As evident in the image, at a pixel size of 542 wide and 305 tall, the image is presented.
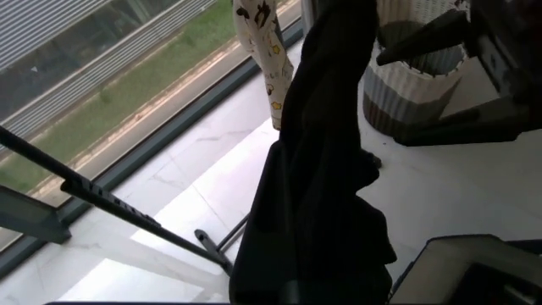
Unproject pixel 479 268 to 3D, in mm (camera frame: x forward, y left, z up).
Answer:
(701, -552, -286)

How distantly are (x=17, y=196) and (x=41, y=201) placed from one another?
0.127 meters

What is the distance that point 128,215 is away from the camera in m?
0.608

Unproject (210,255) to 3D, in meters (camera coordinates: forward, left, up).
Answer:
(0.927, 0.185, -0.331)

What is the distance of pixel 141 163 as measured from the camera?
146.3 cm

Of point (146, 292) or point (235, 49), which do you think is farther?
point (235, 49)

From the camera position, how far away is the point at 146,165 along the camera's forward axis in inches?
57.68

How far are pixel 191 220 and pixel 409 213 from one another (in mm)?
886

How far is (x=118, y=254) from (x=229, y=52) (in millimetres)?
1161

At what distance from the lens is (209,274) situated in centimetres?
107.4

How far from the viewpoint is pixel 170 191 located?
4.398 ft

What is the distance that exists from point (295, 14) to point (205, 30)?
0.624 meters

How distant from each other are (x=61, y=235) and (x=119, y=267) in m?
0.358

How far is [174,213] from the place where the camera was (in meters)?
1.268

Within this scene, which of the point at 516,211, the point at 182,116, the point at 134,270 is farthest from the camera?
the point at 182,116

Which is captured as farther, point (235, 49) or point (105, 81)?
point (235, 49)

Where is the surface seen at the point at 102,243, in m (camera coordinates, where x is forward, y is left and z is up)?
(1.276, 0.751, -0.401)

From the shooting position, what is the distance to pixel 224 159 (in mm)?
1362

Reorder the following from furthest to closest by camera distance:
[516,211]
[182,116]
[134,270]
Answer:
1. [182,116]
2. [134,270]
3. [516,211]

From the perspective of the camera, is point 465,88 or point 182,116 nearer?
point 465,88

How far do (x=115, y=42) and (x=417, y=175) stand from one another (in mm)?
1330

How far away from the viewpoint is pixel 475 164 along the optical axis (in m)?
1.041

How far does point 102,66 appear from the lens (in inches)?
44.94
